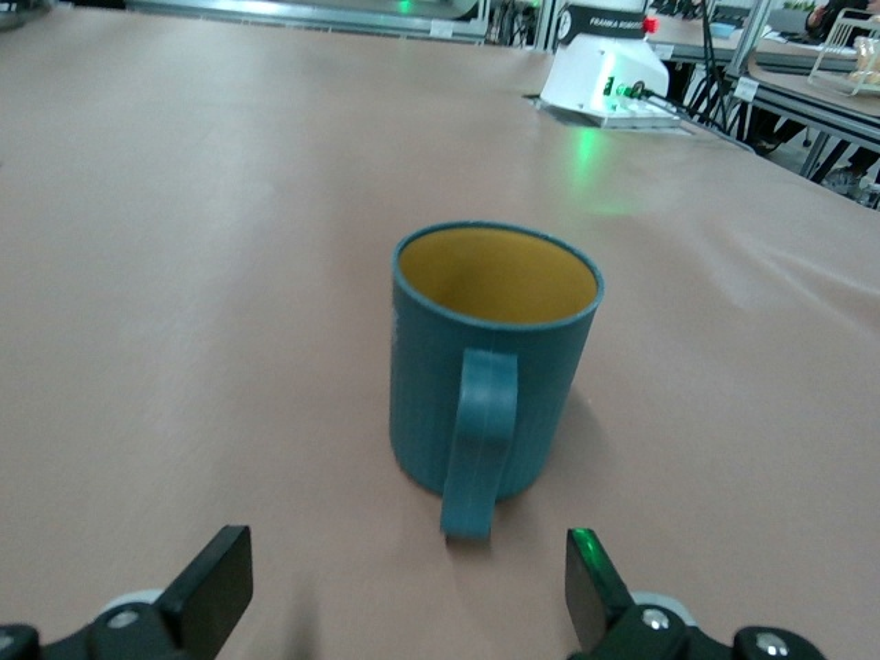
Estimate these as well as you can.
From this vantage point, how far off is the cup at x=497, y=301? 24.0 cm
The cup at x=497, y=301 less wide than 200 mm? Yes
